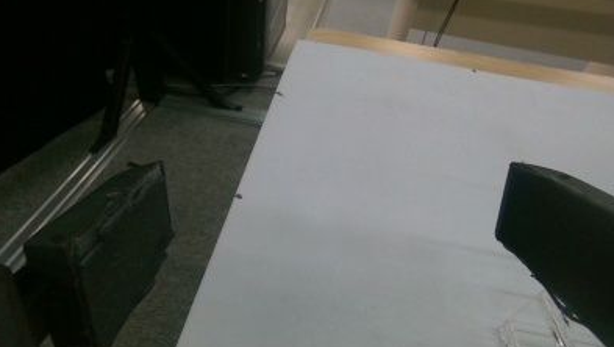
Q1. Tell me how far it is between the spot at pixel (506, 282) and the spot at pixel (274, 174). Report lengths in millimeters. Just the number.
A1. 148

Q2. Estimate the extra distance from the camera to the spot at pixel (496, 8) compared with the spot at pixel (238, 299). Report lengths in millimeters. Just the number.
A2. 1187

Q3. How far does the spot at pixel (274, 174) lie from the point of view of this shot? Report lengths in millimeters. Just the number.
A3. 224

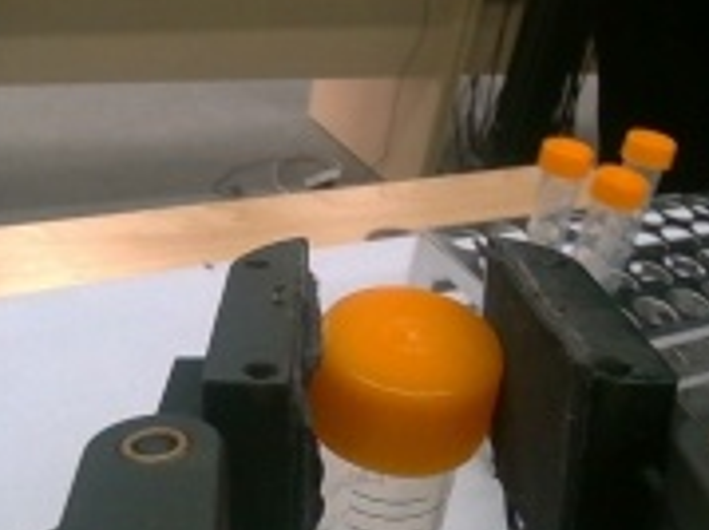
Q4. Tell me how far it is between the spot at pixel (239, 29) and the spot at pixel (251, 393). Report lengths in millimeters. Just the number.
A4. 1659

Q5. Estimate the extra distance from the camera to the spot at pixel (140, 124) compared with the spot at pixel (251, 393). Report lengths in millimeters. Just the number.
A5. 2247

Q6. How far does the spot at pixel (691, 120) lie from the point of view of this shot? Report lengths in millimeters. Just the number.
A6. 1424

